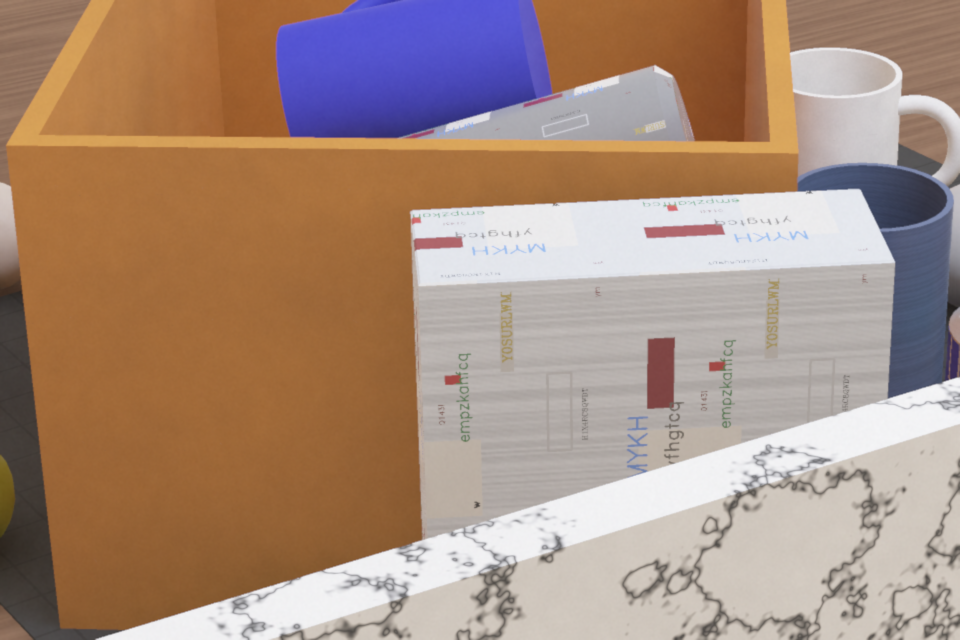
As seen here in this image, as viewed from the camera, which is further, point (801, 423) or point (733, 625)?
point (801, 423)

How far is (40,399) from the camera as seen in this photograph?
3.450 feet

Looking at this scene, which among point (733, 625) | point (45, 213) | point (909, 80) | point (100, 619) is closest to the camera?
point (733, 625)

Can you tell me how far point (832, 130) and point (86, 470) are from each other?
49.8 cm

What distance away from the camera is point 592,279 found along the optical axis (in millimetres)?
910

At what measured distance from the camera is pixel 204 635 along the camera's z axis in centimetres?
60.3

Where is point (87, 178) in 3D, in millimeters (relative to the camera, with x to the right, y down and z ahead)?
(-150, -54, 1005)

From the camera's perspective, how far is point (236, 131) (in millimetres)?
1419

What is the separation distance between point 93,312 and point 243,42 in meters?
0.392

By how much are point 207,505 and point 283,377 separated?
0.226ft

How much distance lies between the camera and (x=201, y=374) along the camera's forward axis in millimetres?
1041

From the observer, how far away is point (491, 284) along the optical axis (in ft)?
2.981

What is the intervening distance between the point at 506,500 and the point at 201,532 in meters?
0.178

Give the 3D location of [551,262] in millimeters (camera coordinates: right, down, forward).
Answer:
(25, -20, 919)

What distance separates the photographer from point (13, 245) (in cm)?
135.7

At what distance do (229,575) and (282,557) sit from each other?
24 millimetres

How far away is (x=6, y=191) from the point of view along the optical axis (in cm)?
136.7

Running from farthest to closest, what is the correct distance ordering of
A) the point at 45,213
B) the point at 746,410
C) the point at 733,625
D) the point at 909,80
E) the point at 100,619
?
the point at 909,80, the point at 100,619, the point at 45,213, the point at 746,410, the point at 733,625

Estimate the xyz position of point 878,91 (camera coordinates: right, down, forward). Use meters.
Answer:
(0.210, -0.120, 1.384)

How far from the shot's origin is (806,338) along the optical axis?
927mm

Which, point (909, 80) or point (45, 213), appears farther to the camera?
point (909, 80)

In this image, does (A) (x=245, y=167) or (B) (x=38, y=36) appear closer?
(A) (x=245, y=167)

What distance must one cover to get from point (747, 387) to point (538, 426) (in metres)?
0.076
